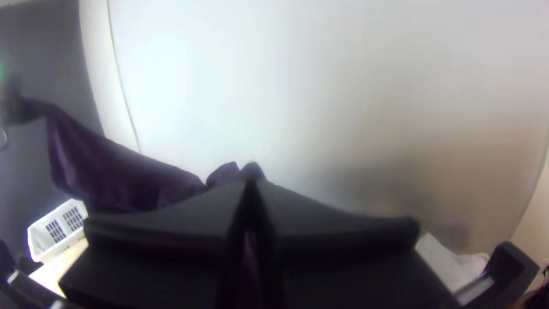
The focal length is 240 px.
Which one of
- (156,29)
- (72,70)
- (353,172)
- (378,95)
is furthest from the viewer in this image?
(72,70)

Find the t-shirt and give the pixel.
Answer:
(109, 167)

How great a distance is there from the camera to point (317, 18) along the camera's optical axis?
0.526 metres

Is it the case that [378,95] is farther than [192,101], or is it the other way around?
[192,101]

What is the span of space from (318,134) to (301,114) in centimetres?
7.7

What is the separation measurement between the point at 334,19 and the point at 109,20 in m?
1.218

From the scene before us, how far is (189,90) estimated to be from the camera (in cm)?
83.7

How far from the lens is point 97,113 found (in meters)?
1.409

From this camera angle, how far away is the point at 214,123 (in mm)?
846

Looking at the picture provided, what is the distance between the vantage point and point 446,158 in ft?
1.744

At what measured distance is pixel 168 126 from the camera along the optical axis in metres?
0.996

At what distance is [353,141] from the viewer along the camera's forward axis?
0.638m

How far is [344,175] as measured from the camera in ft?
2.296

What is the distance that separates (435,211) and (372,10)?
0.617 metres

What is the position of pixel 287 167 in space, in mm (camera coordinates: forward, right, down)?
(782, 42, 42)

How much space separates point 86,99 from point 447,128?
2042mm

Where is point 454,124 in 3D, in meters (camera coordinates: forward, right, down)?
(0.483, 0.477, -0.057)

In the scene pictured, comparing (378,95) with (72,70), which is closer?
(378,95)
